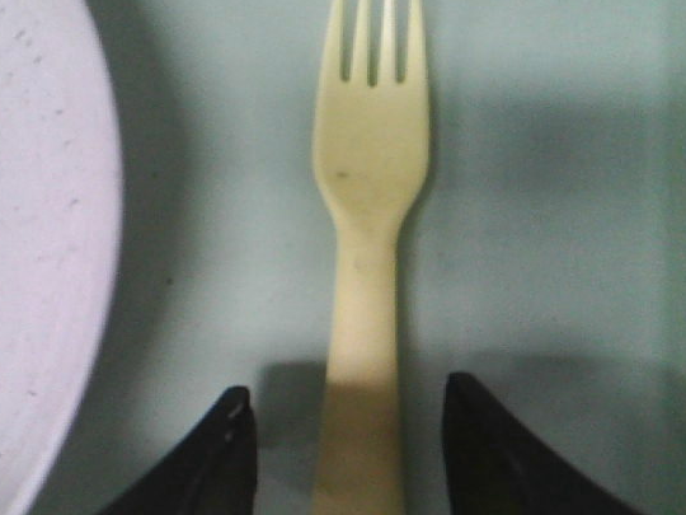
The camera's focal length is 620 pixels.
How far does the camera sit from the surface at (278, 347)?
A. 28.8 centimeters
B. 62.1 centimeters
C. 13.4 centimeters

C. 13.4 centimeters

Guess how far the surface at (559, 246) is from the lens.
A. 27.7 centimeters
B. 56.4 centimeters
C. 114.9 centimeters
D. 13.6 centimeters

D. 13.6 centimeters

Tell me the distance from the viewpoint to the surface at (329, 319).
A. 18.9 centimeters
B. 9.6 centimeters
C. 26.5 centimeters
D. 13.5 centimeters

D. 13.5 centimeters

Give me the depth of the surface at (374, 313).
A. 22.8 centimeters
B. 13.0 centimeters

B. 13.0 centimeters

